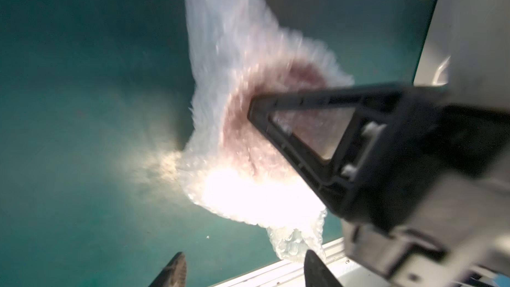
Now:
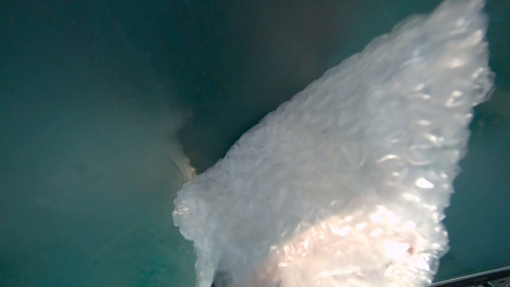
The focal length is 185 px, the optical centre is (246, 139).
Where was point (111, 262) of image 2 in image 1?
[40, 208]
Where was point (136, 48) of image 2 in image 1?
out of view
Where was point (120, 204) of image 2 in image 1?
[52, 128]
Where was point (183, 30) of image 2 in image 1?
out of view
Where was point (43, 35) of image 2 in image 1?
out of view
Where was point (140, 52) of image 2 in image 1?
out of view
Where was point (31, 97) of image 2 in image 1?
out of view
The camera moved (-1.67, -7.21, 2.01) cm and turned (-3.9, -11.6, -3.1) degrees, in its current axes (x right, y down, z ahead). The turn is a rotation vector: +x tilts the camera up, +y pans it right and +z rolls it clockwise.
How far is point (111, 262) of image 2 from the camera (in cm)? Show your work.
Same point in image 1: (40, 208)
Lens distortion: small, but non-square pixels can throw off triangulation
Depth ≈ 16.9 cm
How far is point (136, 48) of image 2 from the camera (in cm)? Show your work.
Same point in image 1: out of view, so can't triangulate
Depth ≈ 9.9 cm
